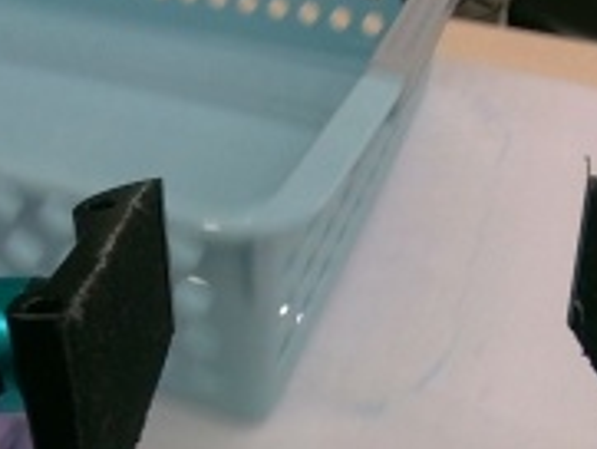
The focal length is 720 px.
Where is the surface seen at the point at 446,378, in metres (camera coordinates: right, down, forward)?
(0.044, 0.045, 0.208)

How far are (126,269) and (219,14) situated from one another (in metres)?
0.269

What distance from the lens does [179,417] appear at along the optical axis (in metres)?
0.197

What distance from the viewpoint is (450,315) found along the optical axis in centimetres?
22.6

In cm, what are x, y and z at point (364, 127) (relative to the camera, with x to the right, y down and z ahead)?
(1.6, -2.3, 17.5)

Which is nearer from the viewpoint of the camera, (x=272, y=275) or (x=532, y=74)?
(x=272, y=275)

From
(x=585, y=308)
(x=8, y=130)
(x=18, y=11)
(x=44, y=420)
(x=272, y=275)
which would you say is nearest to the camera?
(x=44, y=420)

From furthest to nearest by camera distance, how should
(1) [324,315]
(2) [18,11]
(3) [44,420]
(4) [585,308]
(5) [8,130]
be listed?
(2) [18,11]
(5) [8,130]
(1) [324,315]
(4) [585,308]
(3) [44,420]

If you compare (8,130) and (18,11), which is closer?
(8,130)

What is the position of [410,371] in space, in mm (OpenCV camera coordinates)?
(33, 44, 209)

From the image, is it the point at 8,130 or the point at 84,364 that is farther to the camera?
the point at 8,130

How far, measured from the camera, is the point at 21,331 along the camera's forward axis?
0.243ft

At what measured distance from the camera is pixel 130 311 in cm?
9.2

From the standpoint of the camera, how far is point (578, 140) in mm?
295

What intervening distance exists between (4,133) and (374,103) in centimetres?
17.8

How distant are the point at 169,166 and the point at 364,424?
0.428 feet

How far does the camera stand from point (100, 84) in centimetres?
31.7

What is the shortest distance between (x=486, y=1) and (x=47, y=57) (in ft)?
5.726

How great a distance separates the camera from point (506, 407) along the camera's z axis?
0.200 m

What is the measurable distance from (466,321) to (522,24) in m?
0.771

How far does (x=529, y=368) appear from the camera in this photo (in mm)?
210

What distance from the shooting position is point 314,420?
19.7 cm

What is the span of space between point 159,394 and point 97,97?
0.156 m
